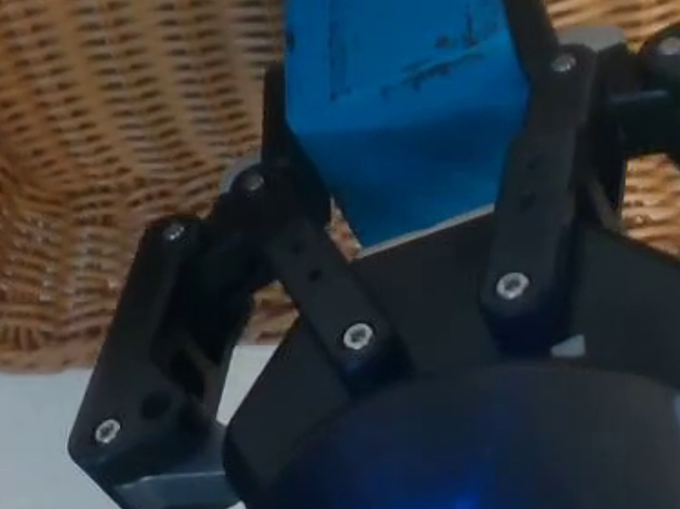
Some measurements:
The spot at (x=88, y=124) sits 352 millimetres from the camera.
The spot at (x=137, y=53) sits 332 millimetres from the camera.
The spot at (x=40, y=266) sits 364 millimetres from the camera.
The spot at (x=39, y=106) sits 346 millimetres from the camera.
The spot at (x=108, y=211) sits 371 millimetres from the camera.
